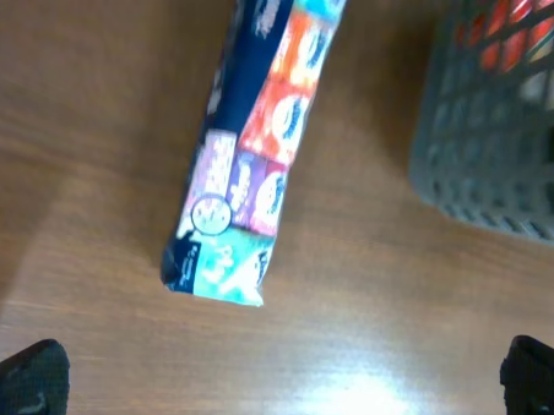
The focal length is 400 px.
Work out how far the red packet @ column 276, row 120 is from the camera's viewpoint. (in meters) 0.275 meters
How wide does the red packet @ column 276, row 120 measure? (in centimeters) 3.9 centimeters
